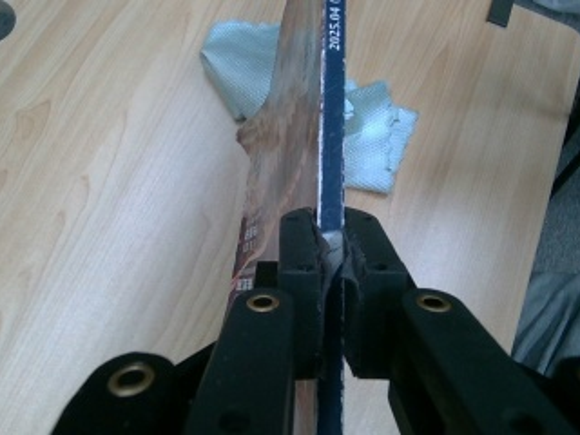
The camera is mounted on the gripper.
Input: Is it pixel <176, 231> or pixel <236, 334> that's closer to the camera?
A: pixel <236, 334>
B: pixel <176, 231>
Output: A
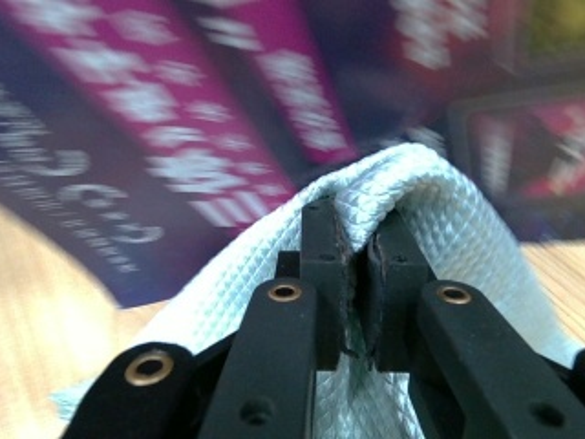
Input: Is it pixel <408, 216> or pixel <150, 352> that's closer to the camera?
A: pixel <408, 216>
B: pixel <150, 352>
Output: B
